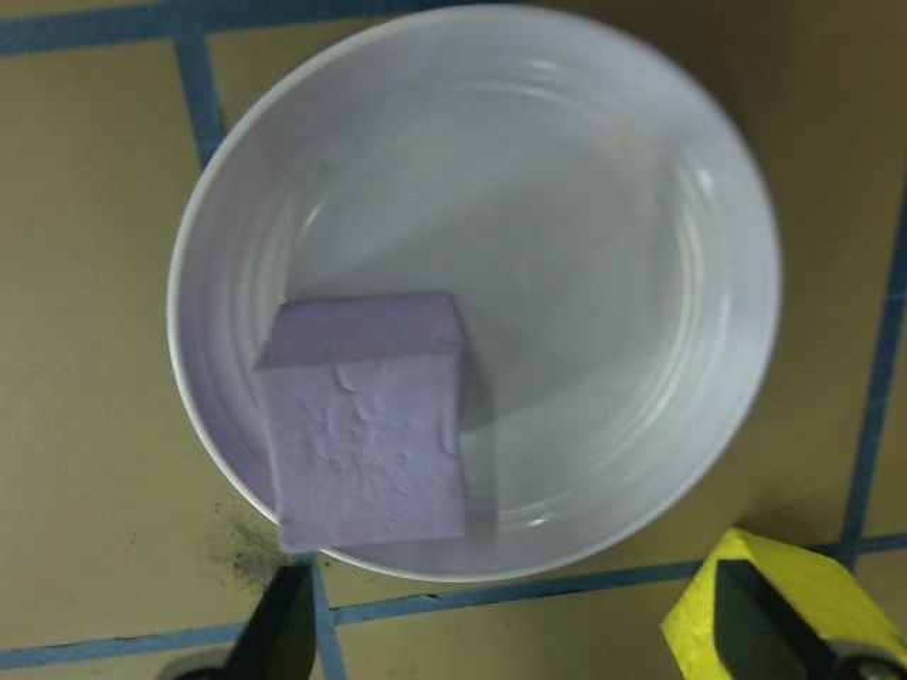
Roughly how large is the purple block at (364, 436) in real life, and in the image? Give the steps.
Physical span ≈ 7.9 cm
Edges: (355, 299), (372, 541)
Span in the image = √((372 - 355)² + (541 - 299)²) = 243 px
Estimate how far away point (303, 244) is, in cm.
21.8
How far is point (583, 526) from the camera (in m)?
0.26
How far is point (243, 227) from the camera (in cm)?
20.5
